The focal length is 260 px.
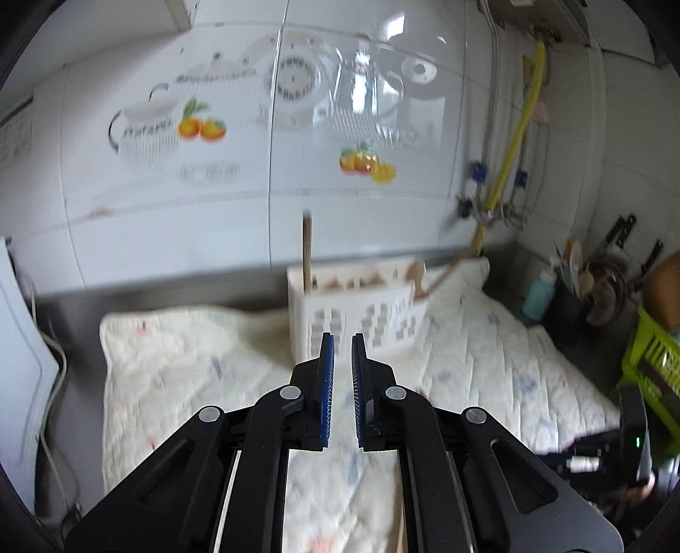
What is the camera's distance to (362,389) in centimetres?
8.0

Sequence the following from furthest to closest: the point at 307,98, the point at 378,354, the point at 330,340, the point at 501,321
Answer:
the point at 501,321 > the point at 378,354 > the point at 307,98 > the point at 330,340

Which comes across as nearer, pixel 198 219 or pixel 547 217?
pixel 198 219

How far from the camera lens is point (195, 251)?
33.3 centimetres

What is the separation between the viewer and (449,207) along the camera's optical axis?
47.8cm

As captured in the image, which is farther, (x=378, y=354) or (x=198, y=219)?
(x=378, y=354)

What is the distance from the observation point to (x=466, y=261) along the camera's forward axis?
52.3cm

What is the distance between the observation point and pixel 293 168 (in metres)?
0.34

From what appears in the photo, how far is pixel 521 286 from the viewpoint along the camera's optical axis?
612 millimetres

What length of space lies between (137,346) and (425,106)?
0.60 m

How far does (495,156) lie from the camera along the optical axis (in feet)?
1.51

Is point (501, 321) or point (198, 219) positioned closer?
point (198, 219)

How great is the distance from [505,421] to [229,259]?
46.8cm

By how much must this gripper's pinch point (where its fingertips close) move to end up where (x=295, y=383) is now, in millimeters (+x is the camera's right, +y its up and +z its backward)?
(-17, -5, 42)

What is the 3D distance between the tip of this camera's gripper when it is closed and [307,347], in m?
0.20

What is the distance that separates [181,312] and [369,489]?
1.100ft

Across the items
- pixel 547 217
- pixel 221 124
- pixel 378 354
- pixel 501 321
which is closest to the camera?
pixel 221 124

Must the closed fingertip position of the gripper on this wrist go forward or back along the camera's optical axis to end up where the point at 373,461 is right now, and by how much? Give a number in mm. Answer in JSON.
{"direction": "forward", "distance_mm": 108}

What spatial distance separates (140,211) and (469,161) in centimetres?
57.3

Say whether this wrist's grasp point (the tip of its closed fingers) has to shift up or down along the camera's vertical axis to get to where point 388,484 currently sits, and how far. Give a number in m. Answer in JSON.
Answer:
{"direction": "down", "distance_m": 0.190}

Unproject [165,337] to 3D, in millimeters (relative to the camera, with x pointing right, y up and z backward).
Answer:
(-267, -95, -323)

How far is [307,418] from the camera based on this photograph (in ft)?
0.23

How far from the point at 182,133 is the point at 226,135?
0.199ft

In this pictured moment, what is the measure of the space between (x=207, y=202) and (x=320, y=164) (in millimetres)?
167

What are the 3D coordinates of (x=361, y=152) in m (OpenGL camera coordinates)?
(0.028, 0.184, -0.361)

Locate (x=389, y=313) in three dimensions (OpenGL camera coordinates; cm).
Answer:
(6.0, -4.9, -32.8)

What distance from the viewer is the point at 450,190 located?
0.46 metres
